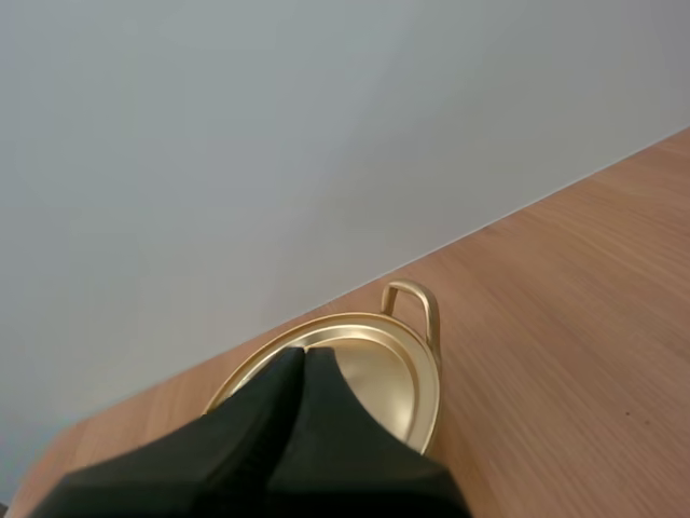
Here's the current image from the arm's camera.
How far into the scene is the pot at pixel column 380, row 380, counting from the camera? In cm, please. -> about 26.6 centimeters
the depth at point column 597, row 323? In cm, please. -> about 31.1 centimeters
Which of these two is further from the camera: point column 642, row 414, point column 543, row 111? -> point column 543, row 111
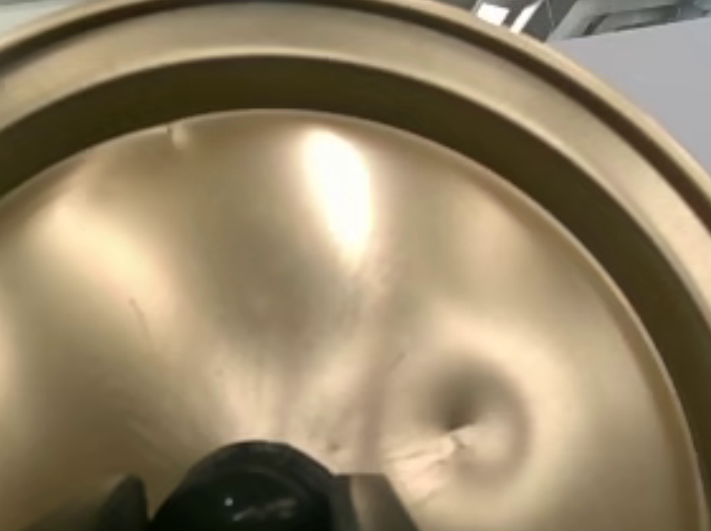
How far into the scene is point column 636, row 49, counting from the camera? In cm, please. -> about 48.0 centimeters
the depth at point column 234, row 150? In cm, please. -> about 16.7 centimeters
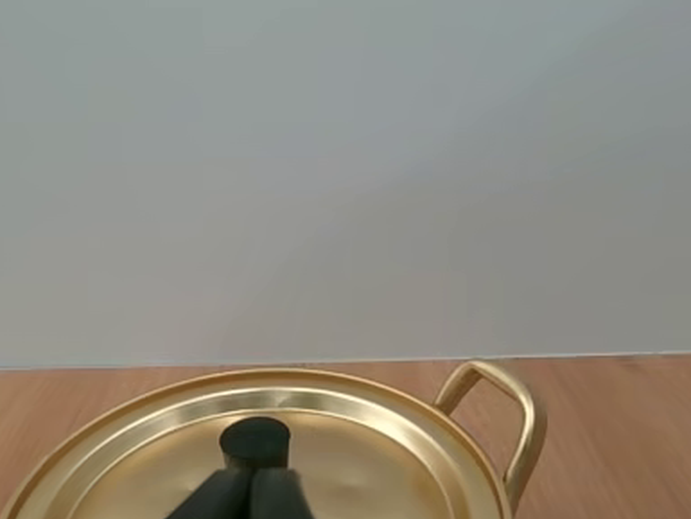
How far into the scene is point column 505, row 4, counting from the camera? In cm, please. -> about 36.7 centimeters
the depth at point column 137, row 480? In cm, please. -> about 24.0 centimeters
